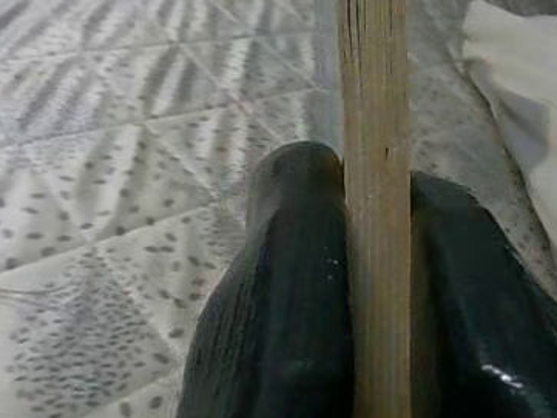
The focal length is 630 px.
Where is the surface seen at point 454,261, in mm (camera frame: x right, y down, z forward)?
(18, 5, 64)

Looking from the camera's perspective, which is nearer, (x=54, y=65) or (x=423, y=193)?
(x=423, y=193)

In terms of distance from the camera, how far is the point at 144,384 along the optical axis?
34.8cm

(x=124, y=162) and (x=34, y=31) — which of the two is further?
(x=34, y=31)

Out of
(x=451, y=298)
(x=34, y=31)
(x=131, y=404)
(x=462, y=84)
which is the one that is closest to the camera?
(x=451, y=298)

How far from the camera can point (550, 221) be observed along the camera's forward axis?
50.9 centimetres

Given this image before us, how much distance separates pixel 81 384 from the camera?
33.8 cm

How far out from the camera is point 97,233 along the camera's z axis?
0.410 meters

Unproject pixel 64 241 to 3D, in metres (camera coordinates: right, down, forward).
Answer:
(-0.131, 0.019, 0.399)

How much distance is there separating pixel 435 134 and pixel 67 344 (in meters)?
0.422

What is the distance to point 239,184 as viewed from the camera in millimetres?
485

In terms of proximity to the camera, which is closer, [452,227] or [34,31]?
[452,227]

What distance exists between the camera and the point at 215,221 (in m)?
0.449

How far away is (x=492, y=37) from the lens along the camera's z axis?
2.282 feet

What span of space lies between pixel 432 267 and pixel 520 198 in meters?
0.581

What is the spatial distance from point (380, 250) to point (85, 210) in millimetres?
379

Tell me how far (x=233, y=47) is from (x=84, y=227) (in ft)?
0.969

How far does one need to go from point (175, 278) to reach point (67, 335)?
73mm

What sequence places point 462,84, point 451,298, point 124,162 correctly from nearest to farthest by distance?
1. point 451,298
2. point 124,162
3. point 462,84

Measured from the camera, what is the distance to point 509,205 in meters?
0.587

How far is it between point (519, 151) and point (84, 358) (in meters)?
0.434

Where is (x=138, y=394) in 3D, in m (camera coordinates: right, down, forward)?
(-0.072, 0.096, 0.344)

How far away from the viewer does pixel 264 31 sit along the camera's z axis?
68.1 cm
